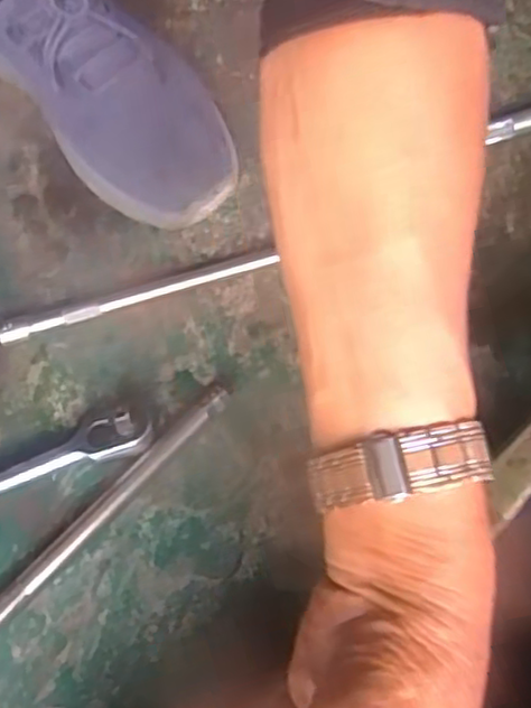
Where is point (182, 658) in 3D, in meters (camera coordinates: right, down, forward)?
(-0.047, 0.171, 0.409)

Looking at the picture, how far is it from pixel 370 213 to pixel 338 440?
0.073m

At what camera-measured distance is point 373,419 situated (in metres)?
0.226

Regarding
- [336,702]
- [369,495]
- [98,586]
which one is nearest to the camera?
[336,702]

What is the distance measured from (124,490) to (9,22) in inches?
11.30

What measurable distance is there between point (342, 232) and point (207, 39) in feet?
1.231

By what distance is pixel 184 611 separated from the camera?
1.356ft

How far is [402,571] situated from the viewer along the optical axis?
22.0 cm

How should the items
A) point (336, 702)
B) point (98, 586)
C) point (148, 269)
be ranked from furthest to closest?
point (148, 269)
point (98, 586)
point (336, 702)

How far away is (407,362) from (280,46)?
0.109 meters

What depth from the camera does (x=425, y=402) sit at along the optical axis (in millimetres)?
220

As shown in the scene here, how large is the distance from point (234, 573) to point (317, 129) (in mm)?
275

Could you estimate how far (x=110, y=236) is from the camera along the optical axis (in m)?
0.487

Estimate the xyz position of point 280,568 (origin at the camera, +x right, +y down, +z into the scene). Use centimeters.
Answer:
(0.8, 12.2, 41.7)

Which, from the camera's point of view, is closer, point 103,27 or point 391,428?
point 391,428

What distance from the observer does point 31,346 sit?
459 mm

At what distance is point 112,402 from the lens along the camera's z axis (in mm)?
444

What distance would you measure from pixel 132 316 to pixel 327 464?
0.853 feet

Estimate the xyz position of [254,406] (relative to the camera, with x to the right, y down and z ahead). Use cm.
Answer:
(-0.7, 3.2, 44.8)

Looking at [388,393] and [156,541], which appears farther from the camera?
[156,541]

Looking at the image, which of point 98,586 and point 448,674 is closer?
point 448,674

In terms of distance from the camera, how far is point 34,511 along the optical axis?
0.424m

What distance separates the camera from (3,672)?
0.397 meters
